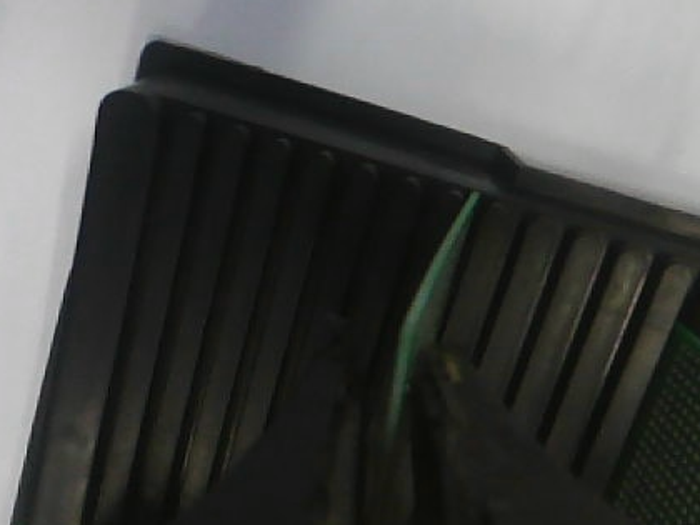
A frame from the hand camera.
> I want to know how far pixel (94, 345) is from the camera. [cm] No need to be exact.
19
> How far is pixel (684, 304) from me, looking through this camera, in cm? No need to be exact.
17
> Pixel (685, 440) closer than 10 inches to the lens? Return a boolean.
True
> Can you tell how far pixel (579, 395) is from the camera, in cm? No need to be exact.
18
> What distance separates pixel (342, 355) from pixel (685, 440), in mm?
89
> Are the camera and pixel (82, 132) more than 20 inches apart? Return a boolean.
False
